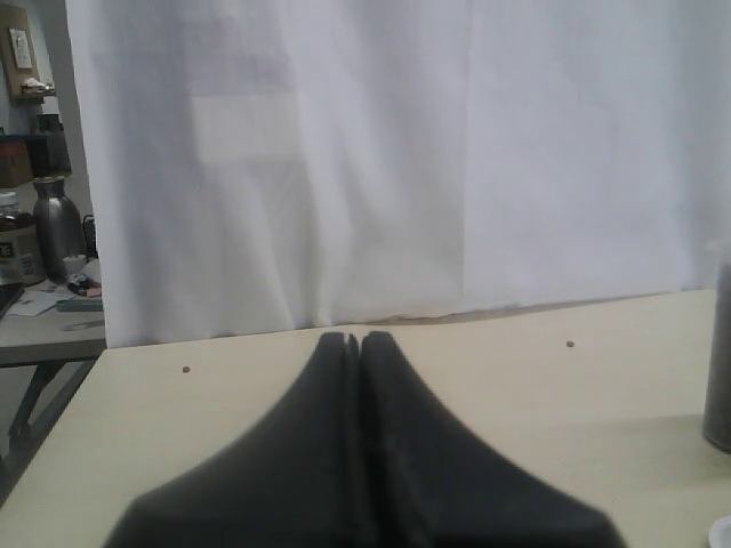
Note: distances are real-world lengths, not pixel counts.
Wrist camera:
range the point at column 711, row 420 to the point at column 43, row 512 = 21.3 inches
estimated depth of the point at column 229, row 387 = 23.8 inches
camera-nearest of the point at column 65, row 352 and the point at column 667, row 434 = The point at column 667, row 434
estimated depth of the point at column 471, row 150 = 27.2 inches
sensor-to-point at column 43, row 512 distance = 17.6 inches
